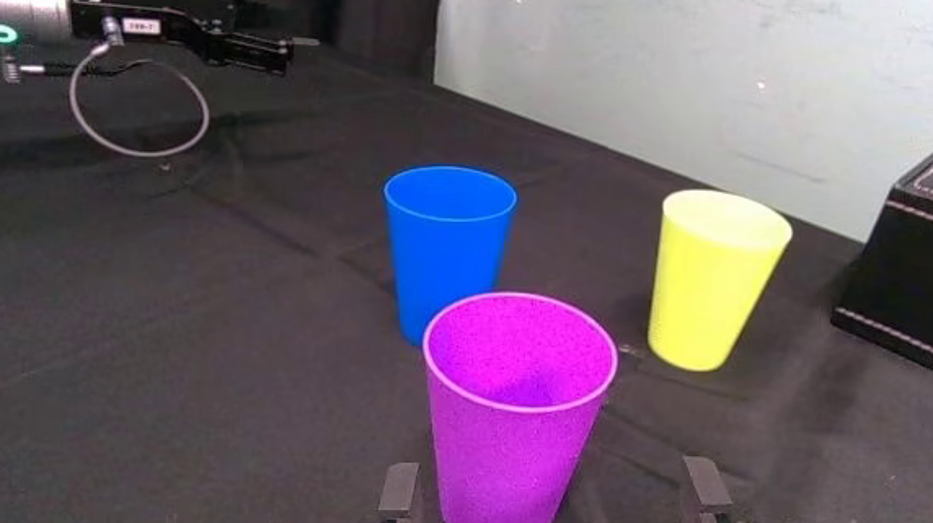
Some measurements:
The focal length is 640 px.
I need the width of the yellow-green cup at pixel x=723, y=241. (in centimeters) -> 5.3 centimeters
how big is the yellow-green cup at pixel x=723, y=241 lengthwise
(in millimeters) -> 94 millimeters
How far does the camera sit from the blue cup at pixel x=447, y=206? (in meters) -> 0.348 meters
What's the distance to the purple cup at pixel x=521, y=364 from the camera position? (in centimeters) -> 25.2 centimeters
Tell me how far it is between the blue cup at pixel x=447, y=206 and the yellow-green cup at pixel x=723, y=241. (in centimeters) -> 14.4 centimeters
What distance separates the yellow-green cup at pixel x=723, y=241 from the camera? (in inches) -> 11.6 inches
